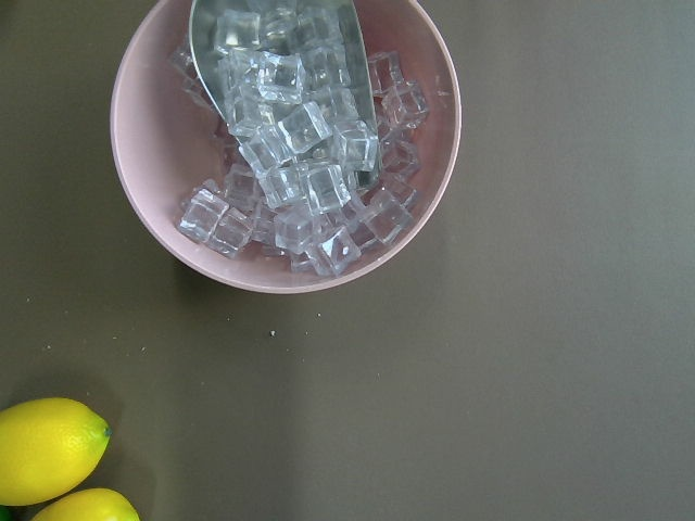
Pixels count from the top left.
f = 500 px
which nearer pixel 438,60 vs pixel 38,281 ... pixel 438,60
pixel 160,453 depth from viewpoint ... 37.9 cm
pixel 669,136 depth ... 37.3 cm
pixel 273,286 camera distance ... 28.9 cm
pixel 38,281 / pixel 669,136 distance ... 49.2 cm
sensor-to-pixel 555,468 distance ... 36.9 cm
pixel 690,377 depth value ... 36.7 cm
